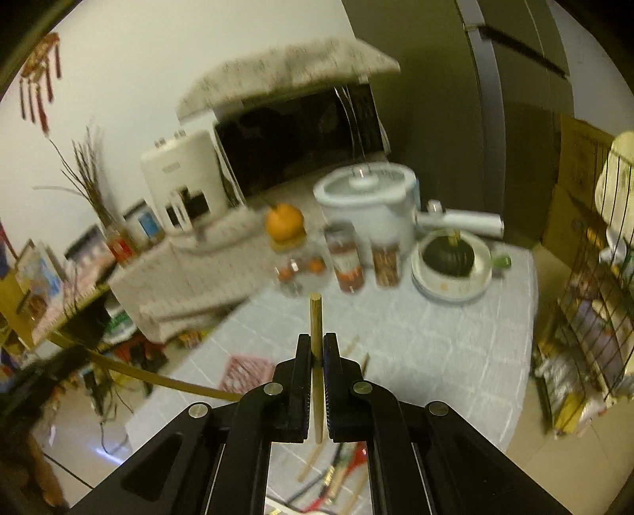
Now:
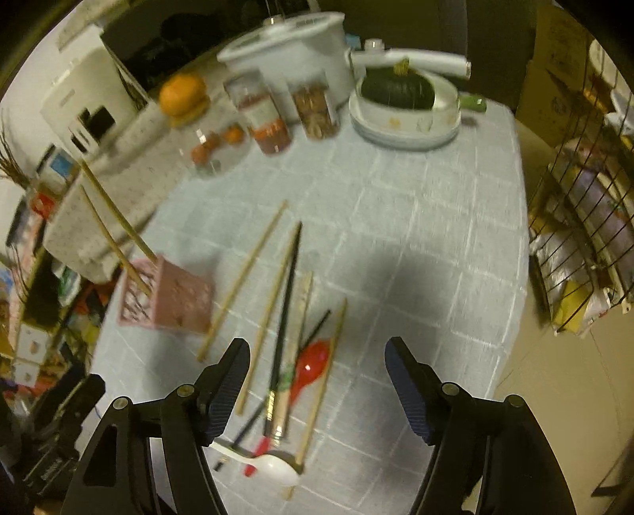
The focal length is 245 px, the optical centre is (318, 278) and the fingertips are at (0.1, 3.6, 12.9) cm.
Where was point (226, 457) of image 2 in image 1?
[277, 511]
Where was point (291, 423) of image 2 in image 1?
[341, 491]
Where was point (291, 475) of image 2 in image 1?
out of view
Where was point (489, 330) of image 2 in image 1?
[491, 434]
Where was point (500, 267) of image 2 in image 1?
[503, 392]
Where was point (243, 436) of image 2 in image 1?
[297, 498]
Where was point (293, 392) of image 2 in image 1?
[348, 469]
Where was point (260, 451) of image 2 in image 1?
[310, 508]
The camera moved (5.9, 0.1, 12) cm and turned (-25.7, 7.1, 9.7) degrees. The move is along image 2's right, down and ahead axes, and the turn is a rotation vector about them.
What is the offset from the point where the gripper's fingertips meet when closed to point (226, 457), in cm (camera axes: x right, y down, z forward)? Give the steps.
Match in image 1: (277, 511)
Lens distortion: too large to triangulate
Depth by eye ≈ 21.6 cm
Right of the camera ≈ -10.8 cm
Down from the camera ≈ 21.1 cm
Offset = (right, down, depth) - fingertips = (-10.8, 21.1, 21.6) - (0.1, 3.6, 12.9) = (-10.9, 17.5, 8.7) cm
Between the fingers? no
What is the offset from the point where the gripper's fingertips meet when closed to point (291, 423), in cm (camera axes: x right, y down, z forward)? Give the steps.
Match in image 1: (341, 491)
Lens distortion: too large to triangulate
Depth by eye ≈ 21.7 cm
Right of the camera ≈ -2.8 cm
Down from the camera ≈ 14.8 cm
Offset = (right, down, depth) - fingertips = (-2.8, 14.8, 21.7) - (0.1, 3.6, 12.9) = (-2.9, 11.2, 8.8) cm
Between the fingers? no
